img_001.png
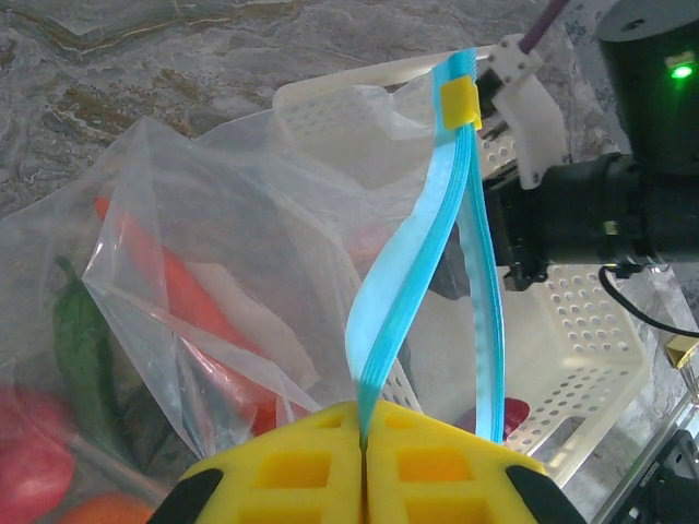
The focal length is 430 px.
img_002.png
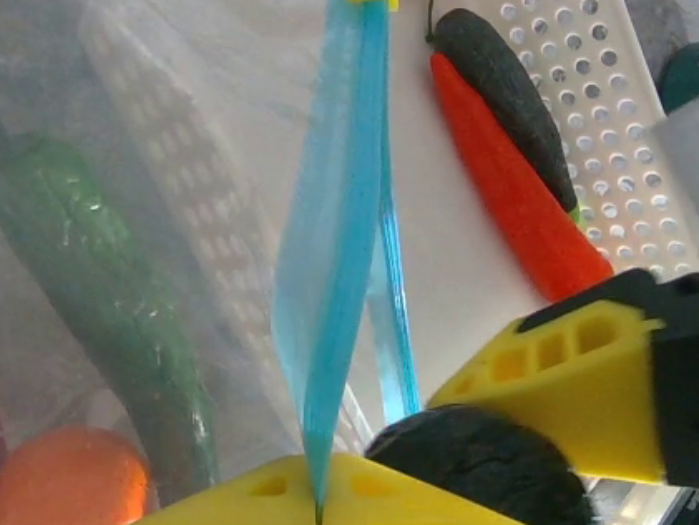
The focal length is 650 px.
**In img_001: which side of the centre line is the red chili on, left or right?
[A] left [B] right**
A

